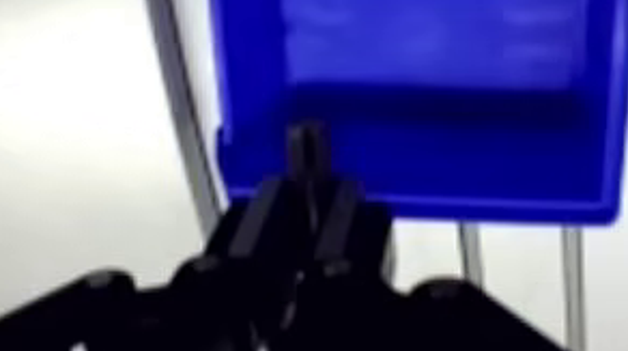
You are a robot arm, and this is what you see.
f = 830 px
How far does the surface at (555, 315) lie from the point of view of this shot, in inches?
15.9 in
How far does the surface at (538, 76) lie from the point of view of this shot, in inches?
13.8 in
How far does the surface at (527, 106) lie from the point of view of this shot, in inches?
14.0 in
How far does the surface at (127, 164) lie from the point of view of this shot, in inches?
16.0 in
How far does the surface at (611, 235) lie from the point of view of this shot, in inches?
14.8 in
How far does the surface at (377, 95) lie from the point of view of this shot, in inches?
14.5 in
